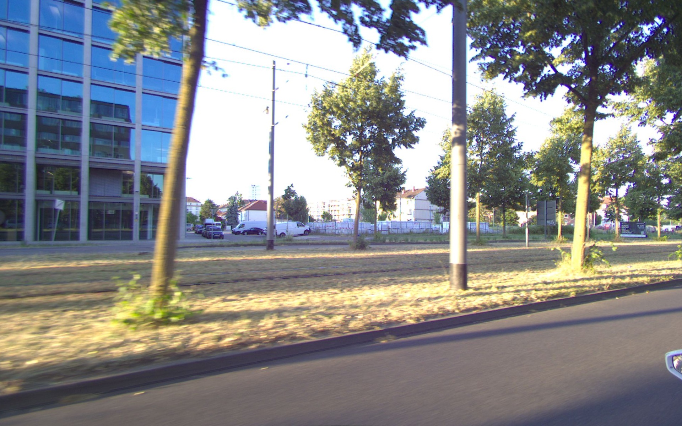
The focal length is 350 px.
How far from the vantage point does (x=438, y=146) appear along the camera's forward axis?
1024 inches

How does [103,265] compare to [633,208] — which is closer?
[103,265]

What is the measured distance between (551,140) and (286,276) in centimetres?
2791

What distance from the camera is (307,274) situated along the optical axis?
9.10 m

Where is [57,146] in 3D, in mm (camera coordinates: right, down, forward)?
(-25278, -5907, 30878)

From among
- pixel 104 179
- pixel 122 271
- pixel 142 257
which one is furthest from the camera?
pixel 104 179

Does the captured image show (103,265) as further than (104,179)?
No

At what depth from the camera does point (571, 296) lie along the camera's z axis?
672 centimetres

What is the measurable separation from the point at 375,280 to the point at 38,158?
35341 mm

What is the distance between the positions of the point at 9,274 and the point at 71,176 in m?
55.1

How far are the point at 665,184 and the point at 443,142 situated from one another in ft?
112

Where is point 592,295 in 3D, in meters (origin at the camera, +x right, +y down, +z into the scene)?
(5.05, 1.57, 7.10)

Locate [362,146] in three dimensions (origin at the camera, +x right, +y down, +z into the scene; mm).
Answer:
(1038, -3636, 19232)

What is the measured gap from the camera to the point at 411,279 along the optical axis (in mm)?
8569

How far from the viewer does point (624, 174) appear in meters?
35.4

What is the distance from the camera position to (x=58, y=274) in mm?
8348

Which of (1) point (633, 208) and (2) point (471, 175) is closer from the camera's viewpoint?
(2) point (471, 175)

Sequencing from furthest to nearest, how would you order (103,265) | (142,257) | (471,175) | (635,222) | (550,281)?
(635,222), (471,175), (142,257), (103,265), (550,281)

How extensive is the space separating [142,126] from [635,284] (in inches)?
1516

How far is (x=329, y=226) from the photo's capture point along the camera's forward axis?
163 feet

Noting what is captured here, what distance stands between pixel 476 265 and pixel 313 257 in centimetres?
581

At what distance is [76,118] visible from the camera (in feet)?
104

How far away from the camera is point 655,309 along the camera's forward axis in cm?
628
